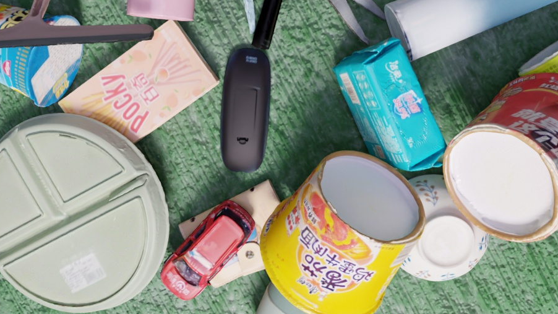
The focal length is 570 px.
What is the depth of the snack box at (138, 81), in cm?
61.4
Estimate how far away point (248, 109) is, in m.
0.597
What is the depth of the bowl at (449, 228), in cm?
59.1
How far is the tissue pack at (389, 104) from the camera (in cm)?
56.3
